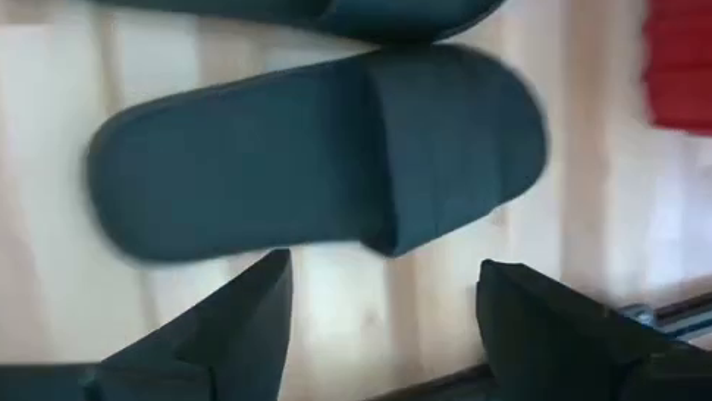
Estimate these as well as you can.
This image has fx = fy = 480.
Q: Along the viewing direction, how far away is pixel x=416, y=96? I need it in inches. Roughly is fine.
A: It's roughly 8 in from the lens.
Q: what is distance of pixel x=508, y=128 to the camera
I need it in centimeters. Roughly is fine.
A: 27 cm, roughly.
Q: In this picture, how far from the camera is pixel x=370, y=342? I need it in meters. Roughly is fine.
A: I'd say 0.30 m.
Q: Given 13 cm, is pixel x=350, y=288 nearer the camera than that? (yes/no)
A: no
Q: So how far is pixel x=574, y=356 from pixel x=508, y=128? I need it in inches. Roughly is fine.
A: Best guess: 8 in.
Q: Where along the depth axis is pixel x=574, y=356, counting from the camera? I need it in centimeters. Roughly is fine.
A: About 7 cm.
